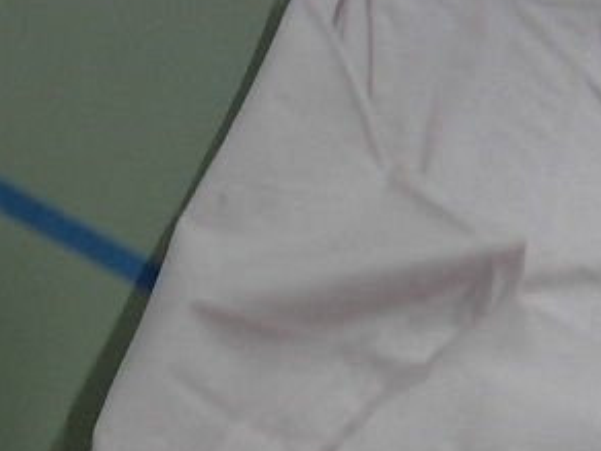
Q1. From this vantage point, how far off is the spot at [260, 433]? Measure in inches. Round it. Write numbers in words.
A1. twelve inches

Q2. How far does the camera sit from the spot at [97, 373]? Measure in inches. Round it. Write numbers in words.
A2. eleven inches

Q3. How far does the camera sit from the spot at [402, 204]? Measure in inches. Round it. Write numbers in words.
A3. fourteen inches

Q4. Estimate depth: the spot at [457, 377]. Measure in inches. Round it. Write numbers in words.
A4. thirteen inches

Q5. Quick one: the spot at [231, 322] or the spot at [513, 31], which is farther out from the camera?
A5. the spot at [513, 31]

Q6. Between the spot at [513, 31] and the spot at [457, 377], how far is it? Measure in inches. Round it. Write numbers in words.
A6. six inches

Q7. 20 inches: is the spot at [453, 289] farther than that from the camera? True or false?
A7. false

